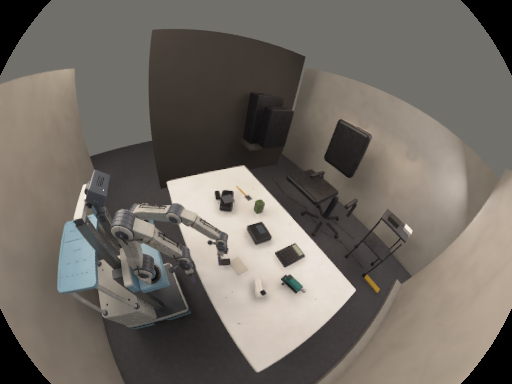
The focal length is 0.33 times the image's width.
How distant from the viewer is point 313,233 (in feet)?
7.939

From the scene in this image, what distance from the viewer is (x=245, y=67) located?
2.039m

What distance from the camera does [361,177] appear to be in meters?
2.668

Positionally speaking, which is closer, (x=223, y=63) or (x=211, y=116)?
(x=223, y=63)

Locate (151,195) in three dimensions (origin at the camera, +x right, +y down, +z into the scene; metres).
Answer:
(-1.732, 0.058, 2.442)

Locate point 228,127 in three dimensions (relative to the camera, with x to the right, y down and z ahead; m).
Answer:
(-0.449, -1.053, 2.605)

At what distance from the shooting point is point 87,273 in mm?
469

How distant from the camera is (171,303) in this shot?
1193mm

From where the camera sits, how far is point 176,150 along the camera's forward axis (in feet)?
7.717

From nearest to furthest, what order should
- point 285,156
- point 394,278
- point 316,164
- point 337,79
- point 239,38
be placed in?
point 239,38
point 394,278
point 337,79
point 316,164
point 285,156

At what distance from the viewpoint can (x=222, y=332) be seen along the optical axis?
1244mm

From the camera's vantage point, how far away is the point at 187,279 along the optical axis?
1611 mm

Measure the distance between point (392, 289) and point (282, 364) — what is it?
1.946 metres

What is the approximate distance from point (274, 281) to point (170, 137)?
7.415 feet

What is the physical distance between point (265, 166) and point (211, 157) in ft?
4.353

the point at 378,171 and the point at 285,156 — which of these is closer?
the point at 378,171

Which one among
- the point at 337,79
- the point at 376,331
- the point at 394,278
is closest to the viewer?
the point at 376,331

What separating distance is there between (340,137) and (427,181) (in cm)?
159.8

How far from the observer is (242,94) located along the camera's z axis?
2333mm

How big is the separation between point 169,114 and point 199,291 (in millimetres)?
2245

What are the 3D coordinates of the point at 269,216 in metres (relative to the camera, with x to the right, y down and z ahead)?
(0.127, 0.230, 1.574)

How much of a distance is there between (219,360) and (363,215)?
3.192m

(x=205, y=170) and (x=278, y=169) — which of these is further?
(x=278, y=169)
